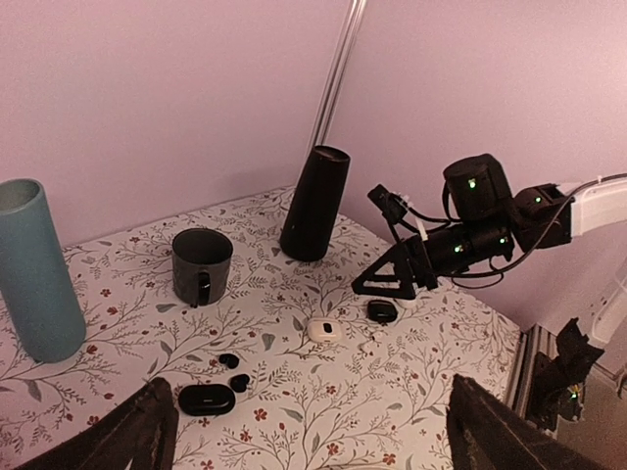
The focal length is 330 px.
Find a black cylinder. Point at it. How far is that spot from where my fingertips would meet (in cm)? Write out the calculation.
Where the fingertips would meet: pixel (311, 399), depth ~ 9.4 cm
Black cylinder: pixel (308, 229), depth ~ 61.1 cm
Forward = object depth - fingertip depth = 61.1 - 9.4 = 51.7 cm
Right of the fingertips ~ -0.5 cm
Down from the fingertips ~ -5.4 cm
Straight-line distance = sqrt(forward**2 + right**2 + down**2) = sqrt(51.7**2 + (-0.5)**2 + (-5.4)**2) = 52.0 cm
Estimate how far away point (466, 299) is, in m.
0.683
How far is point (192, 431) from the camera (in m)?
0.312
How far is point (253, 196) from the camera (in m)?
0.828
